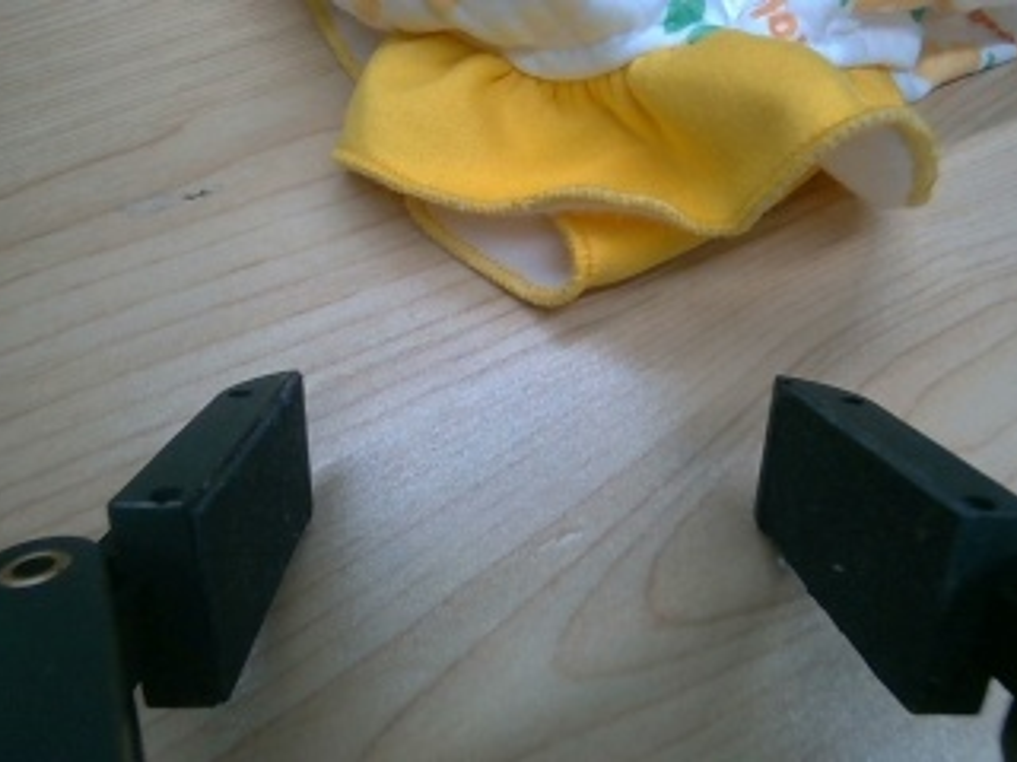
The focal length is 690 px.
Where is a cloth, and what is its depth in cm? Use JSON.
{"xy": [589, 131], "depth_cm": 12.3}
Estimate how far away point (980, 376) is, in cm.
11.7
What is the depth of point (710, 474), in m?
0.108
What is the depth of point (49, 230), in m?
0.131
